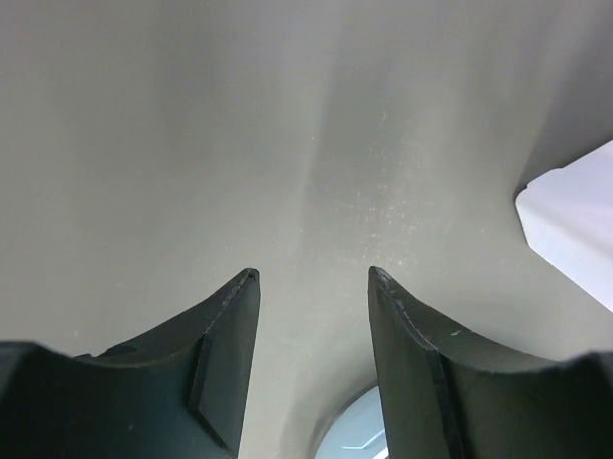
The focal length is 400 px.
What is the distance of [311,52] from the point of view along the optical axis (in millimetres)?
171

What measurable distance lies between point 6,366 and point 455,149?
198 millimetres

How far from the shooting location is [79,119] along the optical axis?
17.2 cm

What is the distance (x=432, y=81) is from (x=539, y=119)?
0.06 meters

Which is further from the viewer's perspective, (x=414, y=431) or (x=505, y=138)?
(x=505, y=138)

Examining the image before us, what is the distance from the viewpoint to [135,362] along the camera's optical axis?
6.2 centimetres

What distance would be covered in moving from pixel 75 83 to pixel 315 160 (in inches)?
4.32

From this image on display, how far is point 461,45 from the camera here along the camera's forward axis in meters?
0.18

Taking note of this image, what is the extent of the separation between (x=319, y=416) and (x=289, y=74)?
0.21m

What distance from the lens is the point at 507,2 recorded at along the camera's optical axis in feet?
0.56

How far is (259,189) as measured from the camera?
0.638ft

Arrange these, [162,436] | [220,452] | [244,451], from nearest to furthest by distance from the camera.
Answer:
[162,436]
[220,452]
[244,451]

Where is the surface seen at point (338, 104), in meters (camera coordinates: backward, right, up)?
(-0.182, 0.015, 0.058)

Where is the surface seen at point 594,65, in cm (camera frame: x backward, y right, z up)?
(-18.7, 13.9, 7.9)

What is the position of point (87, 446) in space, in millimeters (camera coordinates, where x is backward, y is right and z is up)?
(-45, -25, -25)

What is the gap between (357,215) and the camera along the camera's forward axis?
20.6 cm

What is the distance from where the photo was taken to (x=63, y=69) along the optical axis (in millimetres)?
164

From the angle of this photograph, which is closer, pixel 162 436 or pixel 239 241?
pixel 162 436

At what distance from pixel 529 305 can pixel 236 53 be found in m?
0.22

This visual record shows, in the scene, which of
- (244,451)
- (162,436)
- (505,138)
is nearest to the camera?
(162,436)

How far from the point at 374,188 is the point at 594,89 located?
0.391 feet

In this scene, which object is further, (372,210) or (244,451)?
(244,451)

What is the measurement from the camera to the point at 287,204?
199 mm
